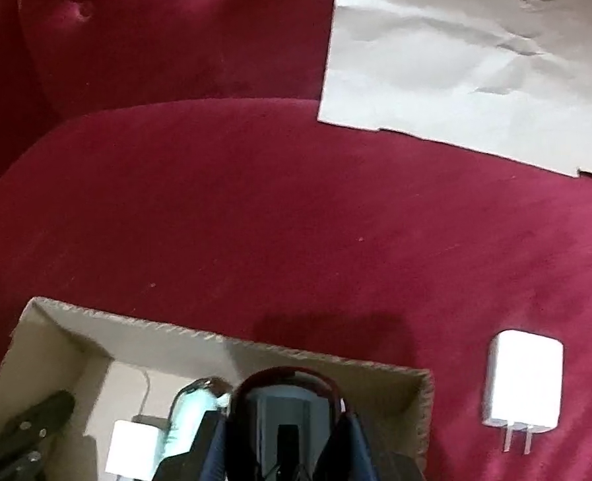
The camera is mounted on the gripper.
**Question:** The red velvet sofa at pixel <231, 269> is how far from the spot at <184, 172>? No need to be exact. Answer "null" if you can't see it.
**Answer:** 12 centimeters

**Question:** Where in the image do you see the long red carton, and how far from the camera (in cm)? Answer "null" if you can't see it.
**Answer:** null

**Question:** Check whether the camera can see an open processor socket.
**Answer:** No

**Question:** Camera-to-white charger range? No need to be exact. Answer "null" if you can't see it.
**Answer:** 18 centimeters

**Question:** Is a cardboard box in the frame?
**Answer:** Yes

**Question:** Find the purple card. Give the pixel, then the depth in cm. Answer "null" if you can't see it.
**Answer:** null

